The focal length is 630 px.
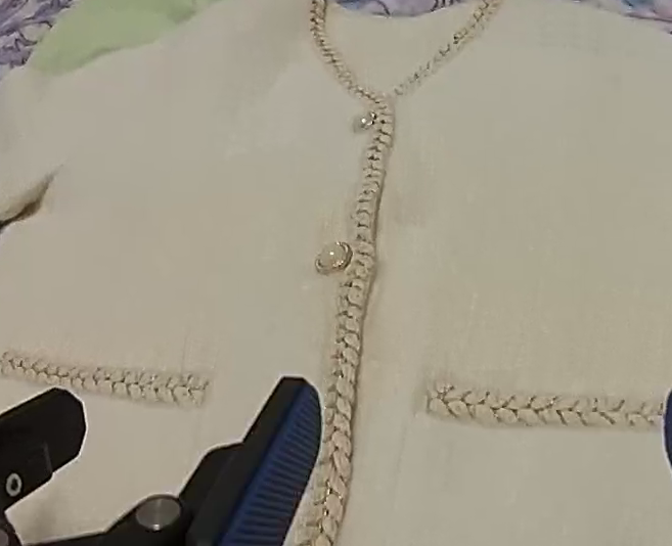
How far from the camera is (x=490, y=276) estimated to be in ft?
1.068

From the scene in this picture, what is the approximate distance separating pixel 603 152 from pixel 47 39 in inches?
22.00

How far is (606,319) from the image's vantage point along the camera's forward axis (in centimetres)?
29.0

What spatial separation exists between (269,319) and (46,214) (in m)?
0.227

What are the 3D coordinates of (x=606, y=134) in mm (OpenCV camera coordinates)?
(177, -92, 379)

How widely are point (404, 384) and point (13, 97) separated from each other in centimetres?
45.2

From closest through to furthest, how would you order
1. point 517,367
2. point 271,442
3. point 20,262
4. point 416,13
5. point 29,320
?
point 271,442 → point 517,367 → point 29,320 → point 20,262 → point 416,13

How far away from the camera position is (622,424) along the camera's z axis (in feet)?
0.810

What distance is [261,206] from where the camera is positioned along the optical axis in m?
0.398

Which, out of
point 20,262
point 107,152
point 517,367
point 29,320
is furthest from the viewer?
point 107,152

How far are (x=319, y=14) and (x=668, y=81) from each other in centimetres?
31.8

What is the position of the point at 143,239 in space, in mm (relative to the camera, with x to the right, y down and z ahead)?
(-127, -19, 398)

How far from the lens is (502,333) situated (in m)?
0.297

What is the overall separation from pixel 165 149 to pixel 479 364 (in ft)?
0.948

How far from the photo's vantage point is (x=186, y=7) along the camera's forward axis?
23.00 inches

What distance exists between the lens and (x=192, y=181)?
1.396 ft

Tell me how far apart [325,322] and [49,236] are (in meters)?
0.234

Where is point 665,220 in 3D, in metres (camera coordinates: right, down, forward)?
(0.188, -0.029, 0.323)

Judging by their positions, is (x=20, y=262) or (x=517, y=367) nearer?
(x=517, y=367)

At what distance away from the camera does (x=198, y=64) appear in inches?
19.84

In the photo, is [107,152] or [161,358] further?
[107,152]

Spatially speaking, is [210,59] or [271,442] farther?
[210,59]

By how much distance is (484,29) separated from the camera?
1.617ft
